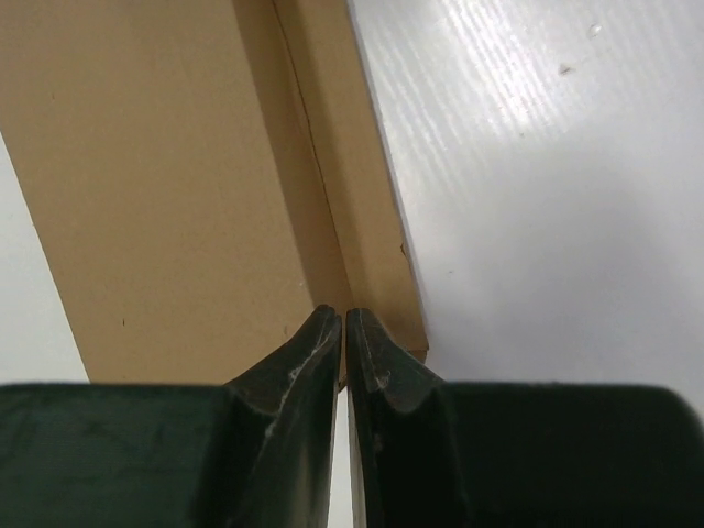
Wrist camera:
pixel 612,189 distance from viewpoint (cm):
13.8
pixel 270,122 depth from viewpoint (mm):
150
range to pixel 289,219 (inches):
6.0
